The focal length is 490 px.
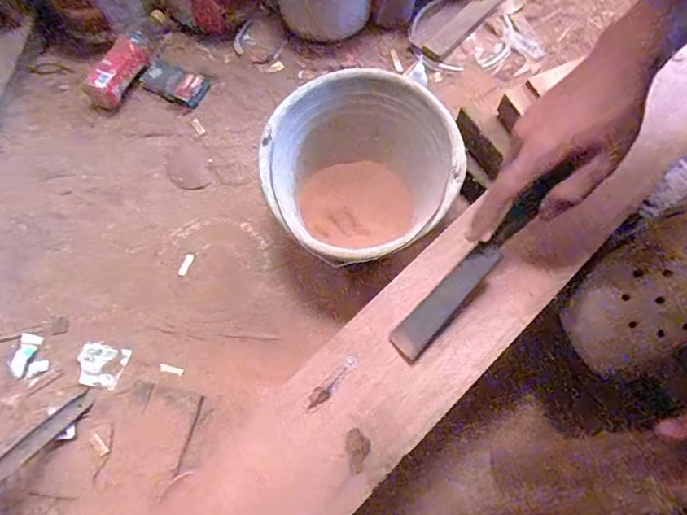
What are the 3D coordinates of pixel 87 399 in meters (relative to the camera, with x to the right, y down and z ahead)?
(-0.337, 0.186, 0.639)

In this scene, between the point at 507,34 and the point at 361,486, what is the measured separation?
78.5cm

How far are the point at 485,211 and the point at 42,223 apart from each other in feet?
2.222

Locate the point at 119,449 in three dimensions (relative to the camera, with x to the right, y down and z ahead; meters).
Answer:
(-0.278, 0.238, 0.603)

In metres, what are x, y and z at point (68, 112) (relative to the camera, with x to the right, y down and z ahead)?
(-0.464, -0.244, 0.823)

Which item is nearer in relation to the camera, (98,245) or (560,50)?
(98,245)

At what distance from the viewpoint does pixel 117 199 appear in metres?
0.768

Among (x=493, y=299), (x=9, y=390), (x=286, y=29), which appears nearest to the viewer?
(x=493, y=299)

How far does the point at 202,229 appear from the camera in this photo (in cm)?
74.8

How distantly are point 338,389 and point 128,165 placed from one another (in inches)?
22.57

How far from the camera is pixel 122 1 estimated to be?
2.630 ft

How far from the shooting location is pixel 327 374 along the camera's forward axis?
418 millimetres

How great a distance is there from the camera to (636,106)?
1.138 feet

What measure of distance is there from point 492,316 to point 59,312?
0.608 meters

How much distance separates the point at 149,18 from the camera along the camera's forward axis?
2.789 ft

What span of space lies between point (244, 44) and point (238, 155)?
214 millimetres

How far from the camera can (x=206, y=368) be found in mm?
653

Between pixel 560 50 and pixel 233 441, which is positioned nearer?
pixel 233 441

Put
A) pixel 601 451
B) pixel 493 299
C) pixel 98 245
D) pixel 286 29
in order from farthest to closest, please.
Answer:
pixel 286 29, pixel 98 245, pixel 601 451, pixel 493 299

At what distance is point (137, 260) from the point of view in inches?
28.80

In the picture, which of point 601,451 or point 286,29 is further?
point 286,29

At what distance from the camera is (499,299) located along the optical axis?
1.420ft

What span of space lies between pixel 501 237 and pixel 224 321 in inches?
16.49
